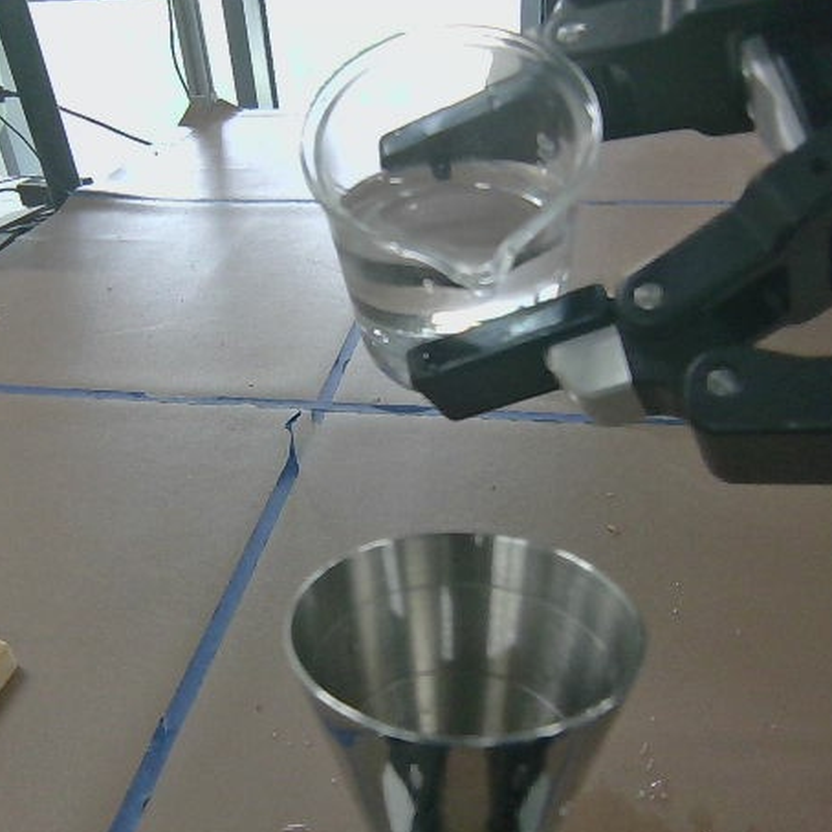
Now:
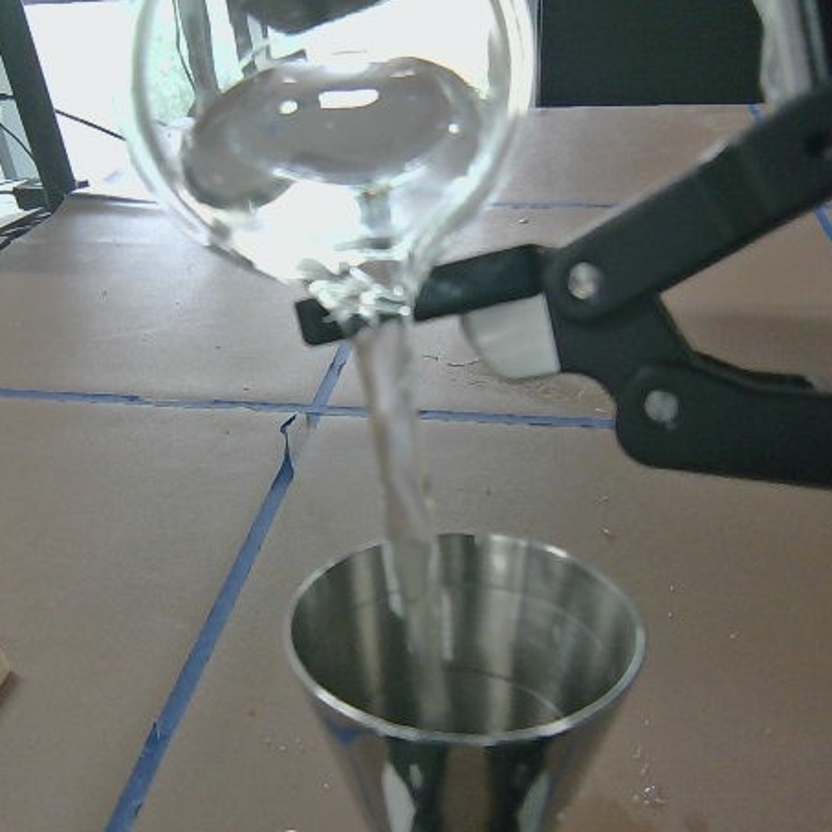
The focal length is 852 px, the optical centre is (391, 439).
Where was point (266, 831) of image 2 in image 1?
[273, 825]
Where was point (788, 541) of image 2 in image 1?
[793, 537]
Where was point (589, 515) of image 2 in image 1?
[594, 512]
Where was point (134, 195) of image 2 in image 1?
[138, 191]
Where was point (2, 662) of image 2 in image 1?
[9, 657]
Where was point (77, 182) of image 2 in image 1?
[81, 179]
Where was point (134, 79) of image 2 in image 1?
moved
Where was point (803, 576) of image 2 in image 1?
[808, 572]
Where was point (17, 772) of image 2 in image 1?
[24, 766]
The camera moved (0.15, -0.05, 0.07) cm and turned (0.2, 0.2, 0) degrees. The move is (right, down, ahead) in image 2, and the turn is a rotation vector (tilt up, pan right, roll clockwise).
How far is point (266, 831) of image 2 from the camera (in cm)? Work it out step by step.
In image 1: (273, 825)
Lens distortion: small
With the camera's turn undone = (273, 825) rotated by (-0.2, -0.2, 0) degrees = (270, 829)
Shift in x = 270 - 266 = 4 px, too small to triangulate
Estimated depth ≈ 33.0 cm
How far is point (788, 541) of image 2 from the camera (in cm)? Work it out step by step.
In image 1: (793, 537)
Lens distortion: small
With the camera's turn undone = (793, 537) rotated by (-0.2, -0.2, 0) degrees = (790, 540)
Shift in x = 790 - 788 = 2 px, too small to triangulate
Estimated depth ≈ 44.4 cm
